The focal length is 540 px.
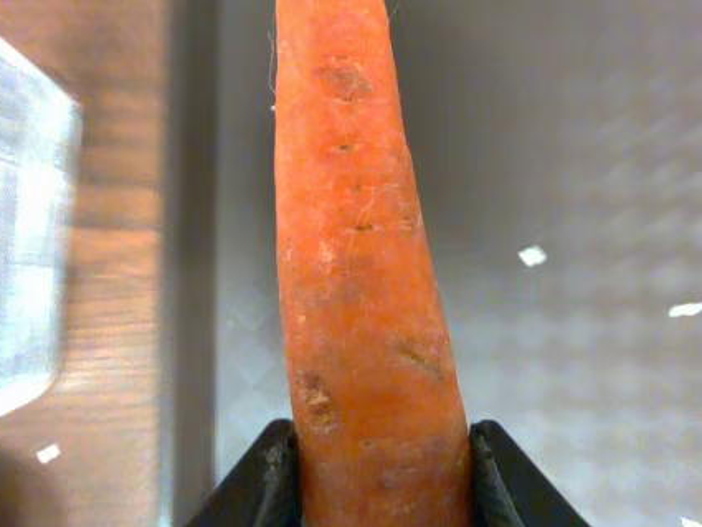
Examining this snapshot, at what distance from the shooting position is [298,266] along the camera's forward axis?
0.319ft

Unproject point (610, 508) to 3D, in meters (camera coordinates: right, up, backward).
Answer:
(0.093, -0.087, -0.185)

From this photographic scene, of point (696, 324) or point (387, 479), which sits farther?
point (696, 324)

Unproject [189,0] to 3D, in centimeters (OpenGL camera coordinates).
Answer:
(-5.5, 9.0, -18.6)

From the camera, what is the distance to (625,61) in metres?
0.19

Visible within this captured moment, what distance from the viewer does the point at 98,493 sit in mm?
184

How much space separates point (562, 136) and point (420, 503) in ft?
0.50

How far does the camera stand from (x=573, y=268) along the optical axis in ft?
0.62

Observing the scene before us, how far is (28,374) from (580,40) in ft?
0.71

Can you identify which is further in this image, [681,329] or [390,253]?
[681,329]

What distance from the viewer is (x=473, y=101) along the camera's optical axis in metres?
0.19

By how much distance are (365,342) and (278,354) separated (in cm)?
10.2

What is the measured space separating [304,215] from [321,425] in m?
0.04

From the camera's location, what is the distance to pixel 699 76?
19.1 cm

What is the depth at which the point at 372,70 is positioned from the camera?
4.17 inches

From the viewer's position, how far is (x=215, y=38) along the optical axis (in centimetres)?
18.8

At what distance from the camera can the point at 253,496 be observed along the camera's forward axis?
0.07 m

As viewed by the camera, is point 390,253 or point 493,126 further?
point 493,126

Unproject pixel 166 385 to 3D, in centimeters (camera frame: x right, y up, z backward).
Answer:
(-6.2, -4.1, -18.5)

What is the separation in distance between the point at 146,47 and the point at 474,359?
0.517 ft

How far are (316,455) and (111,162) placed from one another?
14.2 centimetres
